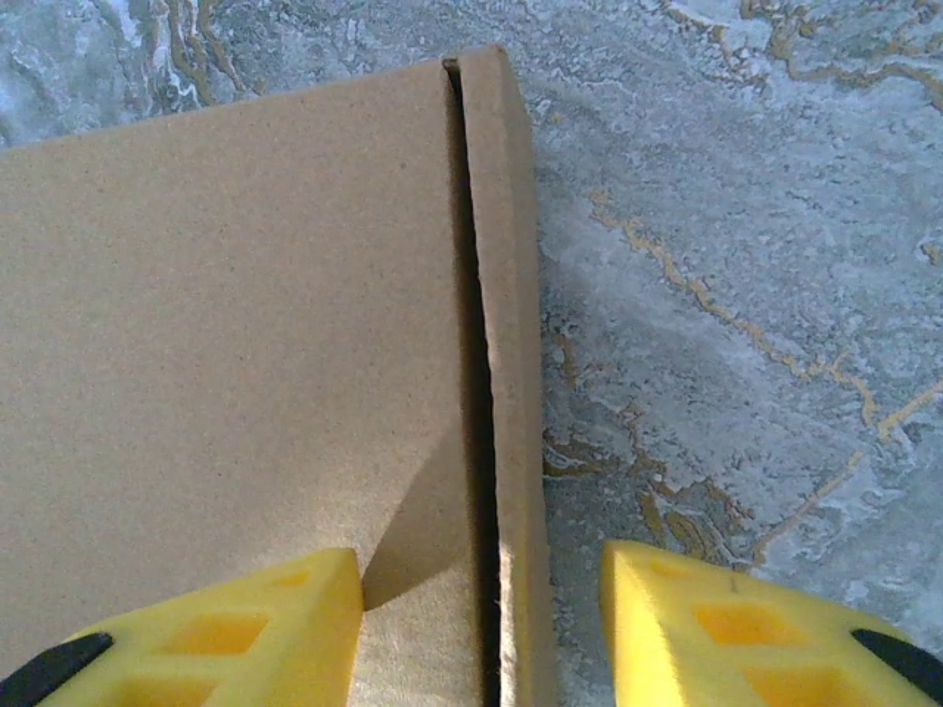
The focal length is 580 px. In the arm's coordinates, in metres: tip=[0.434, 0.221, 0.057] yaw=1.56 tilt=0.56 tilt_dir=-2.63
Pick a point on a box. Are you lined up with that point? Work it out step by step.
Box: at (270, 335)
Spot straight below the gripper: (479, 571)
Error right in the picture ≈ -0.036 m
Error up in the picture ≈ 0.040 m
Picture right, in the arm's axes = (cos(yaw), sin(yaw)) = (cos(1.56), sin(1.56)) = (0.011, 1.000)
Picture up, in the arm's axes = (-sin(yaw), cos(yaw)) = (-1.000, 0.011)
Move = error right × picture right + error up × picture up = -0.036 × (0.011, 1.000) + 0.040 × (-1.000, 0.011) = (-0.040, -0.036) m
New position = tip + move = (0.434, 0.221) + (-0.040, -0.036) = (0.394, 0.185) m
Length of the move = √((-0.040)² + (-0.036)²) = 0.054 m
Lined up (within 0.02 m)? 0.054 ≥ 0.02, so no
